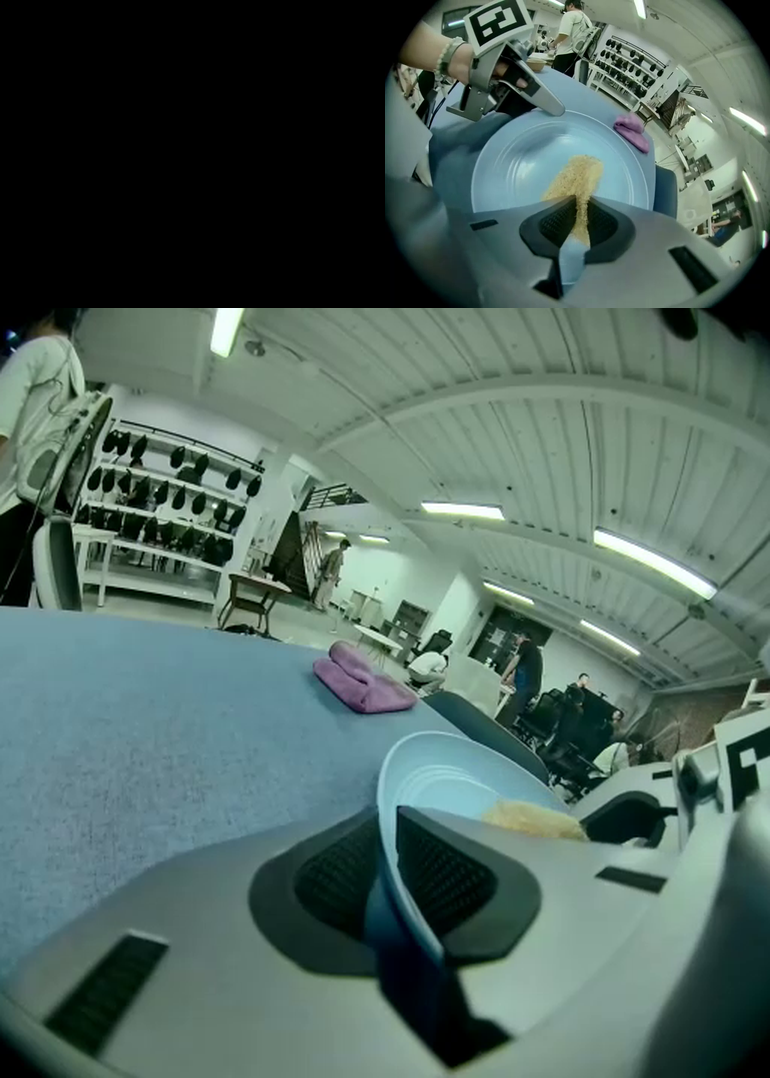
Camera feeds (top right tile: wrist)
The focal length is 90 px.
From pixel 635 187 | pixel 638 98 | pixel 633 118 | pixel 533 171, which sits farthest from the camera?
pixel 638 98

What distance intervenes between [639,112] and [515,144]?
9.534 ft

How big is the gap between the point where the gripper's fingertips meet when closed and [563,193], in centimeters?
1.8

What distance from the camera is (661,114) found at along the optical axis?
10.117 feet

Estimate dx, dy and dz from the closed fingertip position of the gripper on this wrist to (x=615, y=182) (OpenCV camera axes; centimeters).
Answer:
(6.9, 0.5, 4.6)

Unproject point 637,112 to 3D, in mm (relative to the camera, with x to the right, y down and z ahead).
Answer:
(1552, -1062, 2160)

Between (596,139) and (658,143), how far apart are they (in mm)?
3317

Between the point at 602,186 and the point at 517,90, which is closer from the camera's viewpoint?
the point at 517,90

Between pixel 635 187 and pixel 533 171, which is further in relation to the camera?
pixel 635 187

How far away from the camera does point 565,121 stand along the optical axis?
6.49 inches

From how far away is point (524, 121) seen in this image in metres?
0.12

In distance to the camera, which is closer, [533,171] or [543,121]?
[533,171]

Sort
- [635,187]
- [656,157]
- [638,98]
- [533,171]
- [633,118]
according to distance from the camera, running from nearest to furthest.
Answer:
[533,171], [635,187], [633,118], [656,157], [638,98]

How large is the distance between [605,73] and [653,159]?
9.557 feet

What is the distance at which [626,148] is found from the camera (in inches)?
6.75

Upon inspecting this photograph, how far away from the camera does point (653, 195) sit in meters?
0.17

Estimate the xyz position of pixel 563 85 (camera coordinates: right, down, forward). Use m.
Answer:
(-0.072, -0.260, 0.310)

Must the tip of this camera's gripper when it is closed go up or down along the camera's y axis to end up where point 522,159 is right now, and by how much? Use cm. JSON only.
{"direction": "up", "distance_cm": 4.0}

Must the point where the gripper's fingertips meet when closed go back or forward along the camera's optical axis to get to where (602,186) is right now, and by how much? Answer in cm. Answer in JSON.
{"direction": "forward", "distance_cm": 3.8}

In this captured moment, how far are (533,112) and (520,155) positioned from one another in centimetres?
7.0

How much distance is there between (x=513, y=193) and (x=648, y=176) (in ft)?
0.96

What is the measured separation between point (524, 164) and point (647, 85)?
10.960 ft

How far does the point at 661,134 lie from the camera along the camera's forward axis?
9.665ft

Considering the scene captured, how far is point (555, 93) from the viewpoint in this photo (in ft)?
0.84

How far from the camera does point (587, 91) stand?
352mm

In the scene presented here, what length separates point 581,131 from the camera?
18.0 cm

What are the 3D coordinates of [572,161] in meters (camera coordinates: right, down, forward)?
(-0.013, 0.015, 0.131)
